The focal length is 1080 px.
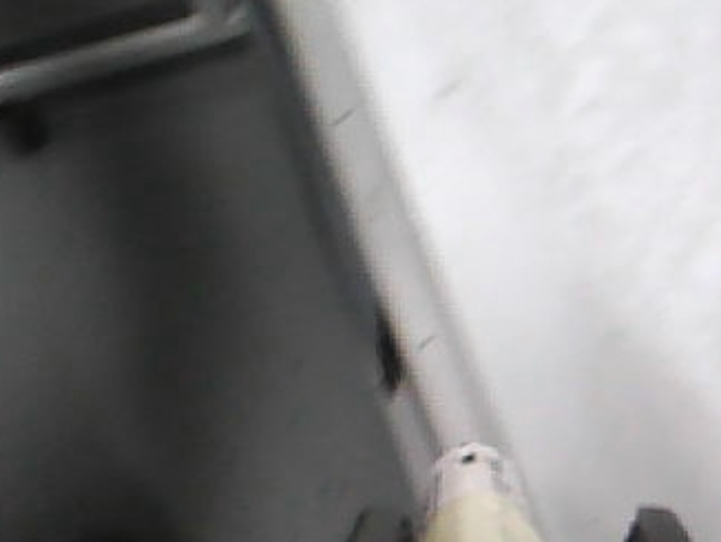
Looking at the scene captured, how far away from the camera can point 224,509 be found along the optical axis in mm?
1037

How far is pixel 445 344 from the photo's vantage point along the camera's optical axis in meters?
0.314

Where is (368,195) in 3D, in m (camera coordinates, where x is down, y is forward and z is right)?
(-0.023, 0.336, 0.002)

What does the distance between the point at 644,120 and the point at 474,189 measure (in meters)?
0.058

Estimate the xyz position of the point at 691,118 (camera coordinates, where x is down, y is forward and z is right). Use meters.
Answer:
(-0.038, 0.259, 0.081)

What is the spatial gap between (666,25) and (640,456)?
4.28 inches

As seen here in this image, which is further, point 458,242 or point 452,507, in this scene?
point 458,242

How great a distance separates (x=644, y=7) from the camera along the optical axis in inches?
10.60

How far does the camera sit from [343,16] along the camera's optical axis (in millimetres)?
352

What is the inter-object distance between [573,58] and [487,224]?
0.171ft

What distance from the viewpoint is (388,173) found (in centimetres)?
33.4

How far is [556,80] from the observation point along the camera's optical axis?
29.0 cm

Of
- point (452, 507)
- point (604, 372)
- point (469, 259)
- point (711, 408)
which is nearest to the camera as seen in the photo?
point (452, 507)

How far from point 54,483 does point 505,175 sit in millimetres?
879

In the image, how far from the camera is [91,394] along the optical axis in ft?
3.597

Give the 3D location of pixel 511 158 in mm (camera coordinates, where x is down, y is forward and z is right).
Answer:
(-32, 300, 42)

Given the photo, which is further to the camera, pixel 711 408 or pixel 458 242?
pixel 458 242

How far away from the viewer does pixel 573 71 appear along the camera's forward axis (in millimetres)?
285

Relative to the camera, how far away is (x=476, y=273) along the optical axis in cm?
30.8

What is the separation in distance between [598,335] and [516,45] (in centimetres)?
8.5

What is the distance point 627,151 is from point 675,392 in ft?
0.206

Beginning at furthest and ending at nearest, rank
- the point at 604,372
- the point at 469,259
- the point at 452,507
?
the point at 469,259 → the point at 604,372 → the point at 452,507
